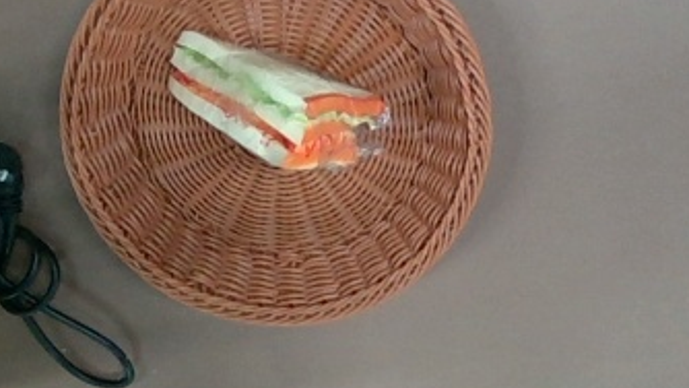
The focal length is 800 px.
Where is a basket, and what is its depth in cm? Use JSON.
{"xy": [155, 184], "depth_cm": 59.1}
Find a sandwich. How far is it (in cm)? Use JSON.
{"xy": [275, 102], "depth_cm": 48.7}
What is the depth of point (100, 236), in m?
0.62
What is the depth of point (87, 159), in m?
0.56
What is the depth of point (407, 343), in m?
0.64
